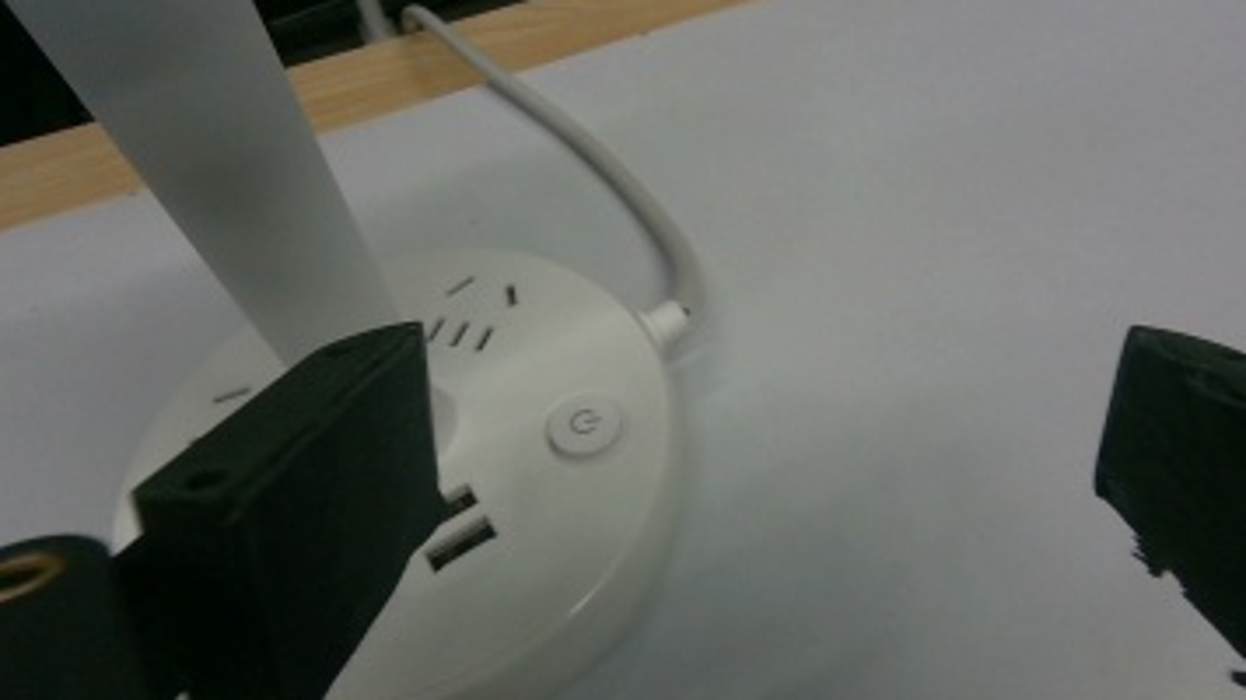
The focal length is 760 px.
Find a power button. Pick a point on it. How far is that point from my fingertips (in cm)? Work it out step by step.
Where the fingertips would meet: pixel (761, 383), depth ≈ 11.4 cm
Power button: pixel (582, 425), depth ≈ 16.0 cm
Ahead = object depth − fingertip depth = 16.0 − 11.4 = 4.6 cm
Right of the fingertips ≈ -3.4 cm
Down from the fingertips ≈ 1.2 cm
Total distance = √(ahead² + right² + down²) = √(4.6² + (-3.4)² + 1.2²) = 5.8 cm
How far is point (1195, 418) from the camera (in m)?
0.078
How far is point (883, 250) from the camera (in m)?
0.234
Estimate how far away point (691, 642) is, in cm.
16.1
